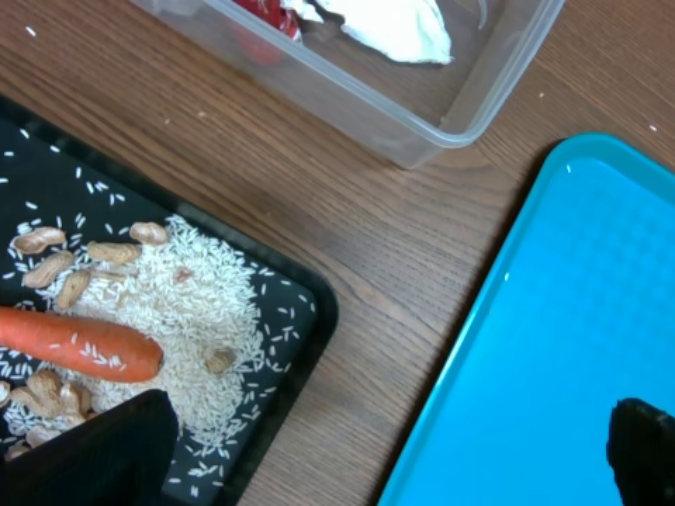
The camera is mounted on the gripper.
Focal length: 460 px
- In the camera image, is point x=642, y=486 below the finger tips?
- Yes.
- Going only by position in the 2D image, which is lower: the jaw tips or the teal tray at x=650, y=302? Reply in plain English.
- The jaw tips are lower in the 2D image.
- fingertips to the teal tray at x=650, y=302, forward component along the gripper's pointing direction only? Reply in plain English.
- Around 9.0 inches to go.
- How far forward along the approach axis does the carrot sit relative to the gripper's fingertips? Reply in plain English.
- Still 5.3 inches.
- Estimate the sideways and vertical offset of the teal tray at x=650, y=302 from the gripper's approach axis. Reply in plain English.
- It's 7.8 inches to the right and 4.6 inches down in the gripper's frame.
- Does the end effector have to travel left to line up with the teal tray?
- no
